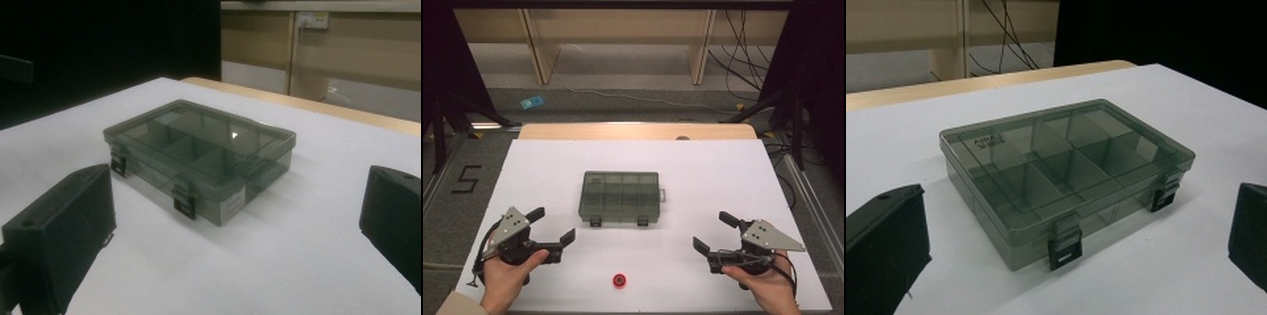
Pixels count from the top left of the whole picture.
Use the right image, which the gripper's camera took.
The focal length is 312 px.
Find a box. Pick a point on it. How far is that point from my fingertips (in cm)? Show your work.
Where the fingertips would meet: at (1080, 192), depth ≈ 11.4 cm
Box: at (1065, 172), depth ≈ 28.9 cm
Ahead = object depth − fingertip depth = 28.9 − 11.4 = 17.5 cm
Right of the fingertips ≈ 0.2 cm
Down from the fingertips ≈ -0.7 cm
Total distance = √(ahead² + right² + down²) = √(17.5² + 0.2² + (-0.7)²) = 17.5 cm
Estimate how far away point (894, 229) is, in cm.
7.0
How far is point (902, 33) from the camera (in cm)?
149.6
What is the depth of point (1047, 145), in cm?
32.0
